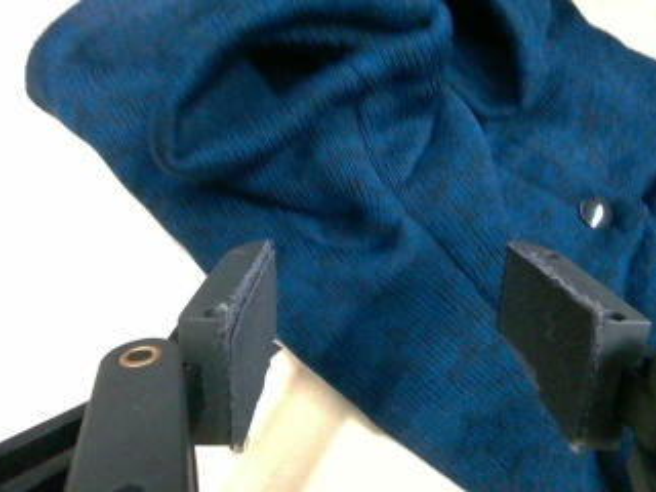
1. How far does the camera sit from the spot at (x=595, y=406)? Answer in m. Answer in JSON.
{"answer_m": 0.07}
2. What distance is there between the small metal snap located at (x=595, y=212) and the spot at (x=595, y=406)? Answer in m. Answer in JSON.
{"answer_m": 0.11}
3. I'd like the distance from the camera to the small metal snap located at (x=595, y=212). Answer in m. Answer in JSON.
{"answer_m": 0.16}
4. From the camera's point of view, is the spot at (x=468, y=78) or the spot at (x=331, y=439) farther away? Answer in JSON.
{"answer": "spot at (x=468, y=78)"}
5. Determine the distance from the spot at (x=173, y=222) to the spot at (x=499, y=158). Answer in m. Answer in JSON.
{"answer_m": 0.12}
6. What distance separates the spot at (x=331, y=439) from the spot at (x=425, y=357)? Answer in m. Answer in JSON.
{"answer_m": 0.04}
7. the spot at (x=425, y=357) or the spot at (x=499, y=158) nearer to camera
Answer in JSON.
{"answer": "spot at (x=425, y=357)"}
